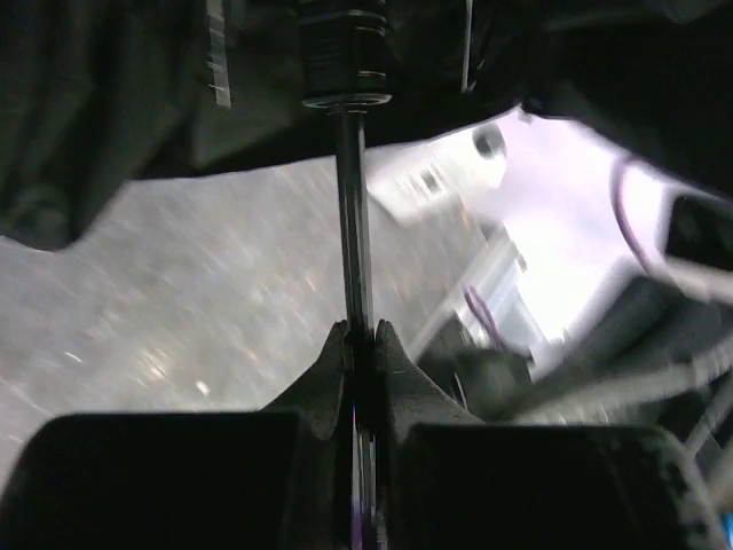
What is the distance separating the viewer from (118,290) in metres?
0.384

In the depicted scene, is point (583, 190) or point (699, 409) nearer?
point (699, 409)

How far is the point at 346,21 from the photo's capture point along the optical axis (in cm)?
9.5

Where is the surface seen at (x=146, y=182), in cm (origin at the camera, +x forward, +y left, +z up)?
(41.4, 21.1, 8.7)

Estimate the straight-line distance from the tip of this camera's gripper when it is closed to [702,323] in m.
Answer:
0.135

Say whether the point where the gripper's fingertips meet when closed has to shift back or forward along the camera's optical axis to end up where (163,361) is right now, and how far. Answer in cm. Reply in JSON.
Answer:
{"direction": "forward", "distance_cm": 24.5}

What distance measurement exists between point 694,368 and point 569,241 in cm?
57.0

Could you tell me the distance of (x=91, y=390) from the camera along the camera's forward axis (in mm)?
358

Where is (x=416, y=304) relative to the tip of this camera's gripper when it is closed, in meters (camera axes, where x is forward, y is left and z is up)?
(0.449, -0.059, -0.017)

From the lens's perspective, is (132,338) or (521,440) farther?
(132,338)

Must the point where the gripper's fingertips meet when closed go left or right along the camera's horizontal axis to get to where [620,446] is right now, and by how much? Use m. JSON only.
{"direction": "right", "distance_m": 0.020}

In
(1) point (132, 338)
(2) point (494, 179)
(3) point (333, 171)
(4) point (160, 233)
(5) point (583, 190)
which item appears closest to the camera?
(1) point (132, 338)

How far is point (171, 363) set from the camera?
0.399 meters

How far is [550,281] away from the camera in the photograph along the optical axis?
2.522ft

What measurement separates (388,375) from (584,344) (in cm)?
12.2

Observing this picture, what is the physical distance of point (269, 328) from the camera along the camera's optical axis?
1.522ft

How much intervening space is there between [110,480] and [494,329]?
0.690m

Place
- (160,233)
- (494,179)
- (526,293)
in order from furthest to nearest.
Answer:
(526,293), (494,179), (160,233)

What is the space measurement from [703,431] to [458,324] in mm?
471

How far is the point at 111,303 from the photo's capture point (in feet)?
1.243

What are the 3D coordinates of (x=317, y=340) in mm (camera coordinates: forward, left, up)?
(495, 61, -71)

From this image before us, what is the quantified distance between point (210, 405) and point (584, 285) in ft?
1.987

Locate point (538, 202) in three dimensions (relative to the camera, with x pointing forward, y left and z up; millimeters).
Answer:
(682, -252, 113)

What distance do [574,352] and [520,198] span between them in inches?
21.80

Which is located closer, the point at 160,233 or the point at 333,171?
the point at 160,233

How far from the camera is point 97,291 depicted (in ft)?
1.227

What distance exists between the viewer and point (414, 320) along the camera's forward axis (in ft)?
1.939
